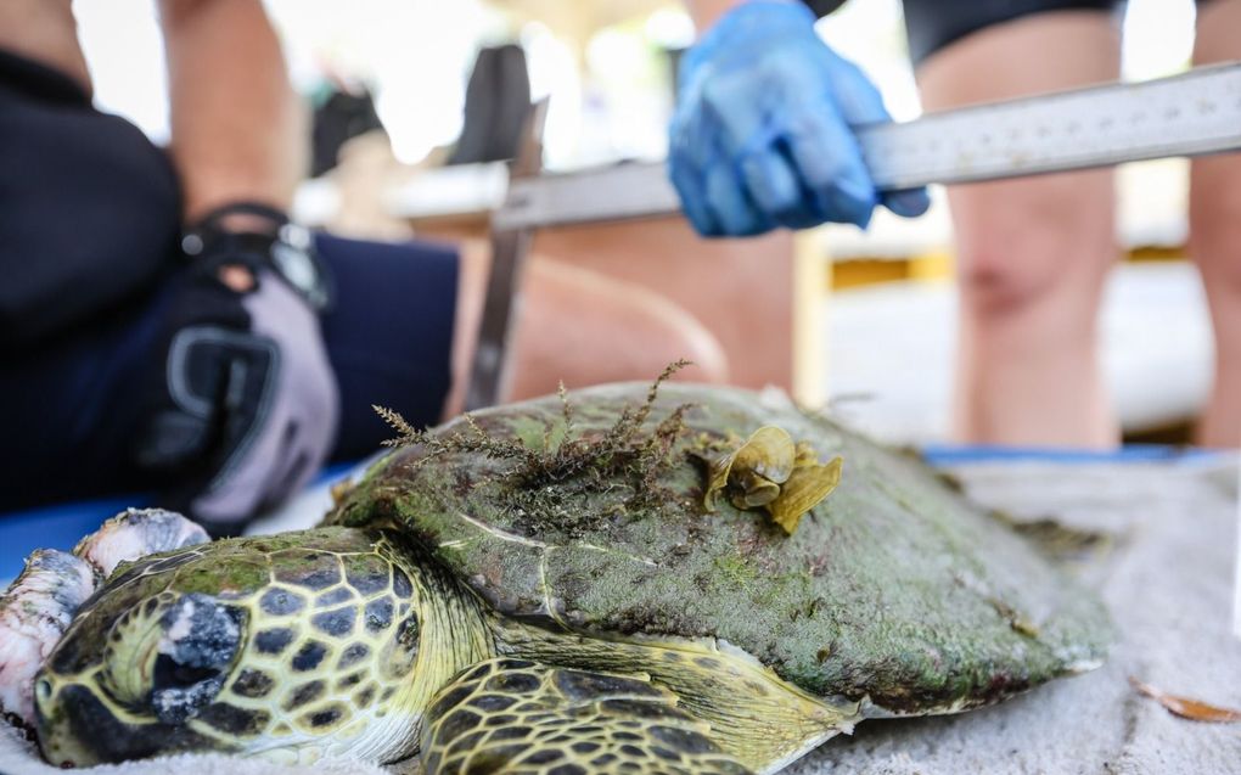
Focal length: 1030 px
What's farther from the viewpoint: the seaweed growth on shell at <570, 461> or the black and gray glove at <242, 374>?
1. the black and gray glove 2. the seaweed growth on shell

1

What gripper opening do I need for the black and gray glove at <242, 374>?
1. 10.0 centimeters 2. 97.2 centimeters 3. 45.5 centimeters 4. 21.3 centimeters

1

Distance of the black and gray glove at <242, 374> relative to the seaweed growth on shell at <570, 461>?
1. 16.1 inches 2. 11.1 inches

2

